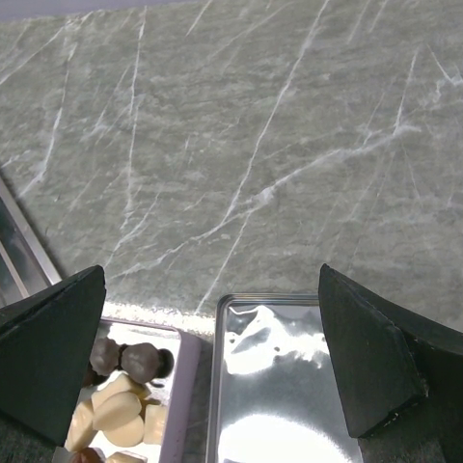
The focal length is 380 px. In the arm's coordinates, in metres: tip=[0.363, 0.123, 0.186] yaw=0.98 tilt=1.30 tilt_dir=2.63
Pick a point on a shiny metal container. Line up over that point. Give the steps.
Shiny metal container: at (276, 405)
Spot straight below the gripper: (274, 337)
Offset right in the picture ≈ -0.001 m
Offset up in the picture ≈ -0.051 m
Picture right, in the arm's axes = (cos(yaw), sin(yaw)) = (cos(0.98), sin(0.98)) = (0.557, 0.830)
Picture up, in the arm's axes = (-sin(yaw), cos(yaw)) = (-0.830, 0.557)
Move = offset right · picture right + offset up · picture up = -0.001 · (0.557, 0.830) + (-0.051) · (-0.830, 0.557) = (0.042, -0.029) m
Target = tip + move = (0.363, 0.123) + (0.042, -0.029) = (0.405, 0.094) m
Distance to move = √(0.042² + (-0.029)²) = 0.051 m
Already lined up (within 0.02 m)? 0.051 ≥ 0.02, so no
